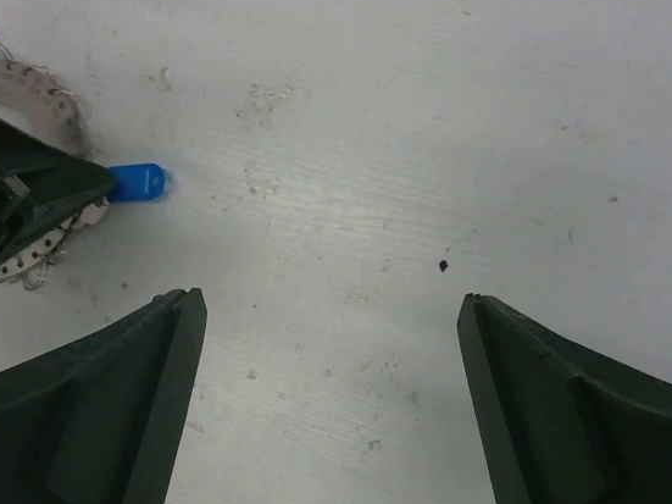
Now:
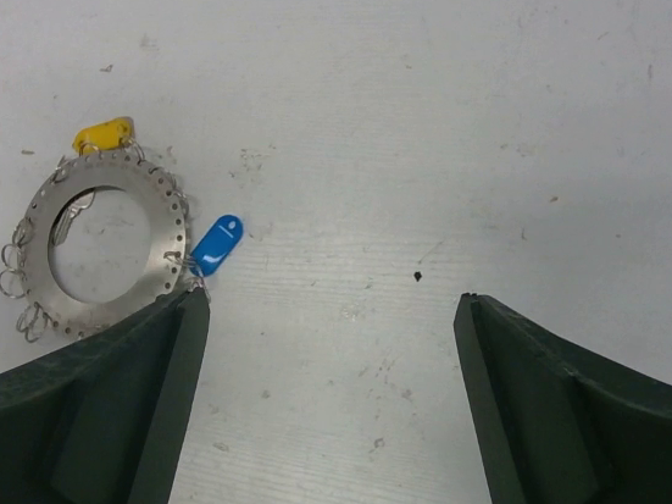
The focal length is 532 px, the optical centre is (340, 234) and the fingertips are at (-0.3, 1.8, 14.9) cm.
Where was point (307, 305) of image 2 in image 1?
[310, 280]
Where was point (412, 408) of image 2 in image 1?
[417, 412]
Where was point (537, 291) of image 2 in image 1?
[577, 302]
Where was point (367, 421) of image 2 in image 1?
[364, 420]
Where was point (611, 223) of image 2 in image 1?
out of view
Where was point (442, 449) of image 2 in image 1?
[443, 461]
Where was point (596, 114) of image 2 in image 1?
out of view
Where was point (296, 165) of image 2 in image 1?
[316, 114]
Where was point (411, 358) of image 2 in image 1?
[423, 356]
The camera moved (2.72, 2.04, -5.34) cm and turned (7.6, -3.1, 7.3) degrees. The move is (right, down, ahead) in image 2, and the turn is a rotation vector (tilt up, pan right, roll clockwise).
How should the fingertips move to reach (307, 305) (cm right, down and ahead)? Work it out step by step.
Match in image 1: (310, 280)
Lens distortion: small
Corrected for the turn = (310, 280) rotated by (-7.6, 3.1, -7.3) degrees = (349, 354)
Parallax in y = 354 − 305 = 49 px
Pixels from centre = 354 − 234 = 120 px
Depth = (focal length × move down − pixels from centre × move ahead) ÷ parallax = (532 × 2.04 − 120 × (-5.34)) ÷ 49 = (1085.28 − (-640.8)) ÷ 49 = 1726.08 ÷ 49 = 35.2 cm
Right of the camera = (x − centre x) × depth ÷ focal length = (307 − 340) × 35.2 ÷ 532 = -2.2 cm
Down from the camera = (y − centre y) × depth ÷ focal length = (305 − 234) × 35.2 ÷ 532 = 4.7 cm
From the fingertips = (right, down, depth) − fingertips = (-2.2, 4.7, 35.2) − (-0.3, 1.8, 14.9) = (-1.9, 2.9, 20.3) cm
Between the fingers? no
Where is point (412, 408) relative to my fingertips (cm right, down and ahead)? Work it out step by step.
Match in image 1: (417, 412)
Lens distortion: small
Corrected for the turn = (417, 412) rotated by (-7.6, 3.1, -7.3) degrees = (480, 483)
Parallax in y = 483 − 408 = 75 px
Pixels from centre = 483 − 234 = 249 px
Depth = (focal length × move down − pixels from centre × move ahead) ÷ parallax = (532 × 2.04 − 249 × (-5.34)) ÷ 75 = (1085.28 − (-1329.66)) ÷ 75 = 2414.94 ÷ 75 = 32.2 cm
Right of the camera = (x − centre x) × depth ÷ focal length = (412 − 340) × 32.2 ÷ 532 = 4.4 cm
Down from the camera = (y − centre y) × depth ÷ focal length = (408 − 234) × 32.2 ÷ 532 = 10.5 cm
From the fingertips = (right, down, depth) − fingertips = (4.4, 10.5, 32.2) − (-0.3, 1.8, 14.9) = (4.7, 8.7, 17.3) cm
Between the fingers? no
